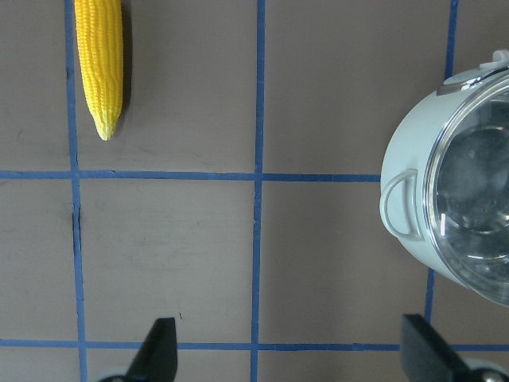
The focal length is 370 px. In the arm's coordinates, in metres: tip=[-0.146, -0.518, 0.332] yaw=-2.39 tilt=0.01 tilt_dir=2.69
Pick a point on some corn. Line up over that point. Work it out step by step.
Corn: at (98, 16)
Where the gripper would land: (265, 207)
Gap right in the picture ≈ -0.190 m
Gap up in the picture ≈ 0.231 m
Picture right, in the arm's axes = (cos(yaw), sin(yaw)) = (cos(-2.39), sin(-2.39)) = (-0.731, -0.683)
Picture up, in the arm's axes = (-sin(yaw), cos(yaw)) = (0.683, -0.731)
Move = gap right · picture right + gap up · picture up = -0.190 · (-0.731, -0.683) + 0.231 · (0.683, -0.731) = (0.297, -0.039) m
Goal = tip + move = (-0.146, -0.518) + (0.297, -0.039) = (0.151, -0.557) m
Distance to move = √(0.297² + (-0.039)²) = 0.300 m
Already lined up (within 0.02 m)? 0.300 ≥ 0.02, so no
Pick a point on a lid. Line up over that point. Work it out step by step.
Lid: at (467, 169)
Where the gripper would land: (265, 207)
Gap right in the picture ≈ 0.246 m
Gap up in the picture ≈ 0.049 m
Picture right, in the arm's axes = (cos(yaw), sin(yaw)) = (cos(-2.39), sin(-2.39)) = (-0.731, -0.683)
Picture up, in the arm's axes = (-sin(yaw), cos(yaw)) = (0.683, -0.731)
Move = gap right · picture right + gap up · picture up = 0.246 · (-0.731, -0.683) + 0.049 · (0.683, -0.731) = (-0.146, -0.204) m
Goal = tip + move = (-0.146, -0.518) + (-0.146, -0.204) = (-0.292, -0.722) m
Distance to move = √((-0.146)² + (-0.204)²) = 0.251 m
Already lined up (within 0.02 m)? 0.251 ≥ 0.02, so no
